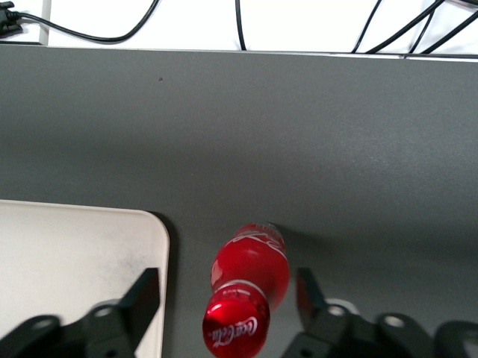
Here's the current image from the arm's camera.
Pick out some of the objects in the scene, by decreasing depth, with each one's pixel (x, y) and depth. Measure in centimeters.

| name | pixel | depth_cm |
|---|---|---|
| white plastic tray | [63, 261] | 31.2 |
| red Coca-Cola bottle | [249, 274] | 14.9 |

